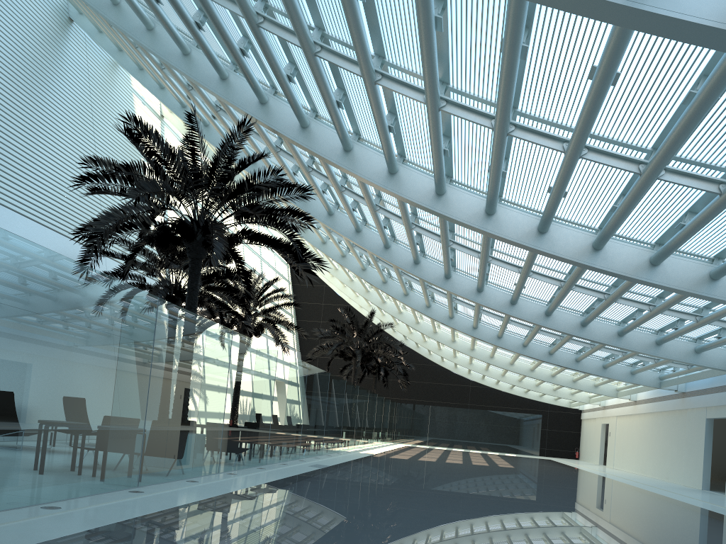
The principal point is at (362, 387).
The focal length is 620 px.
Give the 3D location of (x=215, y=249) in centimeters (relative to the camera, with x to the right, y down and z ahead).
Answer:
(-256, -238, 1070)

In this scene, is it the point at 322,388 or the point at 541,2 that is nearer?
the point at 541,2

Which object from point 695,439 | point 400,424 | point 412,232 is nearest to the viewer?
point 412,232

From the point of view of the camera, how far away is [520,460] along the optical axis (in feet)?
105

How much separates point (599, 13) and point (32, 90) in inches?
679

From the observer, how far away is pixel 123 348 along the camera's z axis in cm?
785

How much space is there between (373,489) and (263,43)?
7490 mm

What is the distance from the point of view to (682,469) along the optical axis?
70.0ft

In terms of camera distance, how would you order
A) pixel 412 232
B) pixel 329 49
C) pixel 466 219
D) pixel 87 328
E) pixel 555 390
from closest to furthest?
pixel 87 328 → pixel 329 49 → pixel 466 219 → pixel 412 232 → pixel 555 390

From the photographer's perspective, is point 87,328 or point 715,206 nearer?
point 87,328

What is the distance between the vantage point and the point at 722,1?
14.7 ft

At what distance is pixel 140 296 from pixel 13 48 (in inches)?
515

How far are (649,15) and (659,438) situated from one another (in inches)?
871

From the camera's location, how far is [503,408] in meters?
40.7

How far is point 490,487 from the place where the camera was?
14.0m

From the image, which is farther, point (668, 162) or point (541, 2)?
point (668, 162)

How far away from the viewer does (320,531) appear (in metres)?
6.66

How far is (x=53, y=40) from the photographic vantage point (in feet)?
60.4

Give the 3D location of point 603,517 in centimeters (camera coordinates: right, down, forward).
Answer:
(399, 216, 1024)

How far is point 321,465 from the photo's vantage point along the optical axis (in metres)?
16.1

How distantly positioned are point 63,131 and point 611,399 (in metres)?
27.1

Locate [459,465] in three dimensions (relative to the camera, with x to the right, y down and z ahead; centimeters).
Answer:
(347, 280, 2218)

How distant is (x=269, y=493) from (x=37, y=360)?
13.7 feet
